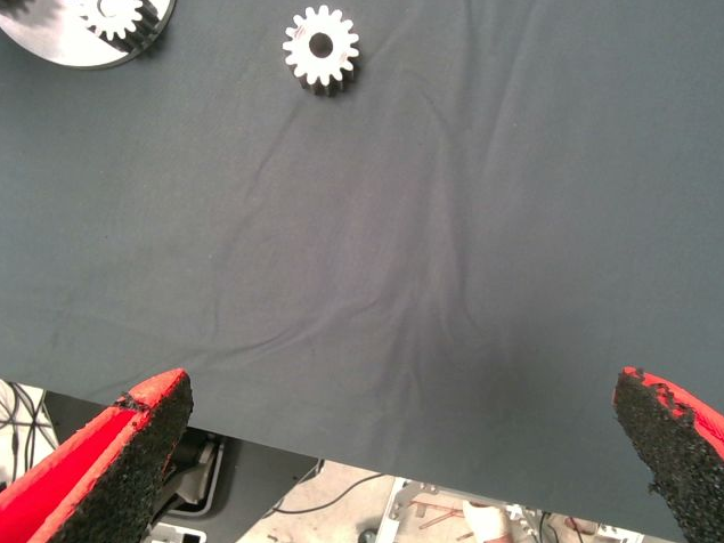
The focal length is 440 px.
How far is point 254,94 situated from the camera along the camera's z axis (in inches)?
12.85

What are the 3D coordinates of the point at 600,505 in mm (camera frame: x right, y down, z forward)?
(212, 209, 385)

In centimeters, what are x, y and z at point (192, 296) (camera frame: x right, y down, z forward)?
(-13.5, 1.9, 35.0)

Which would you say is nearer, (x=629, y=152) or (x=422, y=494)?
(x=629, y=152)

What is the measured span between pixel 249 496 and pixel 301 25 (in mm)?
966

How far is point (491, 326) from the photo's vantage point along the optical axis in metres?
0.359

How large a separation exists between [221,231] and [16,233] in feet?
0.521

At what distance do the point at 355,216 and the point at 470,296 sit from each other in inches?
4.45

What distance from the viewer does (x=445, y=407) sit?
0.370 m

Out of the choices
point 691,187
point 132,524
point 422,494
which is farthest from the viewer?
point 422,494

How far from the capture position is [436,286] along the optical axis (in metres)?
0.352

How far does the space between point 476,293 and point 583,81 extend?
0.599 feet

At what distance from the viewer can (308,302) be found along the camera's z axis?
1.159ft

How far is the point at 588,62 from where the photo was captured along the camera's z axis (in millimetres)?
325

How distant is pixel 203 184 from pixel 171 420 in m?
0.280

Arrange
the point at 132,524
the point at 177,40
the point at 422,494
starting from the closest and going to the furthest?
the point at 132,524 < the point at 177,40 < the point at 422,494

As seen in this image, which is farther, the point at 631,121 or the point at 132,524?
the point at 631,121

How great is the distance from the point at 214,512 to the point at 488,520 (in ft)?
2.453

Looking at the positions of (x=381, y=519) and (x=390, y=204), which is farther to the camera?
(x=381, y=519)

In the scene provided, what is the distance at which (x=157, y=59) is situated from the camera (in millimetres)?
322

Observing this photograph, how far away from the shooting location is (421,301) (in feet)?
1.163

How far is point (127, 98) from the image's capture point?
0.327m

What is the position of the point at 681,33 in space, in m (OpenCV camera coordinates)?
(0.241, -0.180, 0.322)
